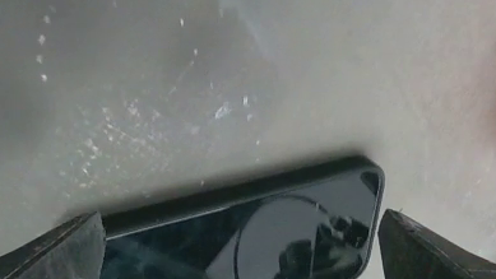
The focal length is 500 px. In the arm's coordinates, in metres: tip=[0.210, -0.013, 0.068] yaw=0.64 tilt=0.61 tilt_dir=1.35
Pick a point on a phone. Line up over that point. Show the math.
Phone: at (202, 263)
Going straight down, the gripper lands at: (173, 152)
Gap right in the picture ~ 0.006 m
Gap up in the picture ~ -0.052 m
Picture right, in the arm's axes = (cos(yaw), sin(yaw)) = (cos(0.64), sin(0.64)) = (0.802, 0.597)
Picture up, in the arm's axes = (-sin(yaw), cos(yaw)) = (-0.597, 0.802)
Move = gap right * picture right + gap up * picture up = 0.006 * (0.802, 0.597) + (-0.052) * (-0.597, 0.802) = (0.036, -0.038) m
New position = tip + move = (0.210, -0.013) + (0.036, -0.038) = (0.246, -0.051) m
Distance to move = sqrt(0.036**2 + (-0.038)**2) = 0.052 m
Lined up before moving (within 0.02 m)? 0.052 >= 0.02, so no
